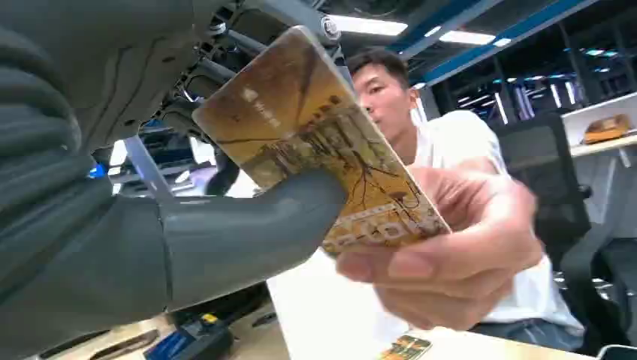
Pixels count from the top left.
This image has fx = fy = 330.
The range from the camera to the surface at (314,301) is 386 millimetres.
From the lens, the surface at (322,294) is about 392 millimetres away.
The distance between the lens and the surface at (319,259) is 398 millimetres.
